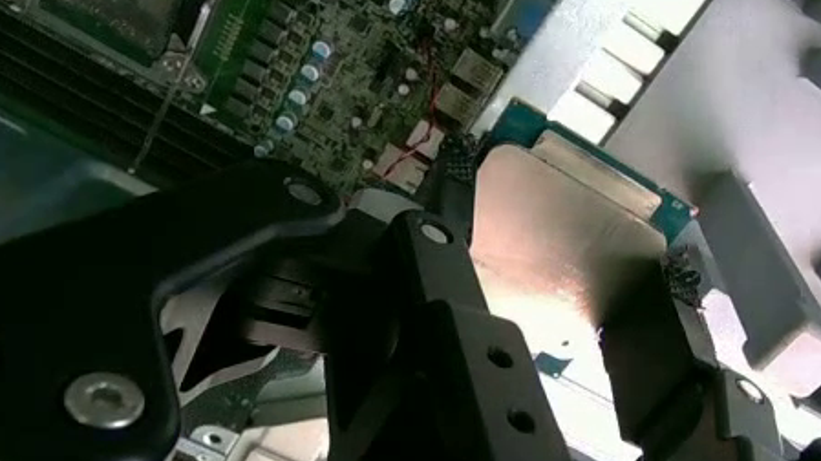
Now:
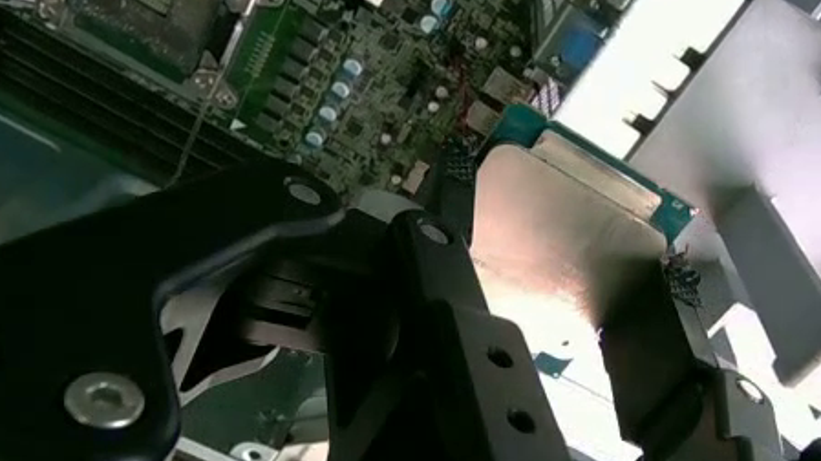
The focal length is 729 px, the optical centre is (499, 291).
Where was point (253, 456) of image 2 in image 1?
[213, 439]
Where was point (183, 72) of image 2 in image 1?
[151, 55]
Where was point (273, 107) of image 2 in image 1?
[242, 90]
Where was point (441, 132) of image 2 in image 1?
[413, 116]
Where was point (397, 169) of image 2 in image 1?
[369, 153]
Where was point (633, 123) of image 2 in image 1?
[609, 108]
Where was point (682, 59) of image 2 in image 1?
[657, 42]
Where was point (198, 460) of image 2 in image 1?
hidden
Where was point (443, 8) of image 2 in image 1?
out of view
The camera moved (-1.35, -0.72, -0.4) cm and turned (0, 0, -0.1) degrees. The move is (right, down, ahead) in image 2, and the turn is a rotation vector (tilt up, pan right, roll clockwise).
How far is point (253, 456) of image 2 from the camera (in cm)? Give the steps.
In image 1: (213, 439)
Lens distortion: small
With the camera's turn undone = (213, 439) rotated by (0, 0, 0.1) degrees = (213, 439)
Disparity in x = 213 − 253 = -40 px
Pixels from centre = 213 − 499 = -286 px
Depth = (focal length × move right − pixels from centre × move ahead) ÷ disparity = (729 × (-1.35) − (-286) × (-0.4)) ÷ (-40) = (-984.15 − 114.4) ÷ (-40) = -1098.55 ÷ (-40) = 27.5 cm
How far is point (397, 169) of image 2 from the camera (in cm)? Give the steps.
In image 1: (369, 153)
Lens distortion: small
With the camera's turn undone = (369, 153) rotated by (0, 0, 0.1) degrees = (369, 153)
Disparity in x = 369 − 397 = -28 px
Pixels from centre = 369 − 499 = -130 px
Depth = (focal length × move right − pixels from centre × move ahead) ÷ disparity = (729 × (-1.35) − (-130) × (-0.4)) ÷ (-28) = (-984.15 − 52) ÷ (-28) = -1036.15 ÷ (-28) = 37.0 cm
